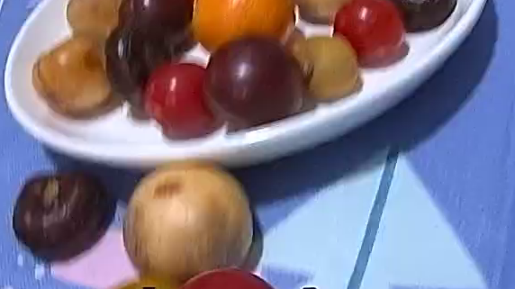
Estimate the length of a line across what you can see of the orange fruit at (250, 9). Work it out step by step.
Physical size ≈ 4.6 cm
Endpoints: (193, 19), (292, 2)
Size in the image = √((292 - 193)² + (19 - 2)²) = 100 px
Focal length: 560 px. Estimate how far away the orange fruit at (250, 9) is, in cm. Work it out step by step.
Distance = focal length × physical size / size in the image = 560 × 4.6 / 100 = 25.8 cm
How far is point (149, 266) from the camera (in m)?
0.178
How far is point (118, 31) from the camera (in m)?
0.240
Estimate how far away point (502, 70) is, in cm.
22.5
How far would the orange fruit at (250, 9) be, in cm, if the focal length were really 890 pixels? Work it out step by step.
Distance = focal length × physical size / size in the image = 890 × 4.6 / 100 = 40.9 cm
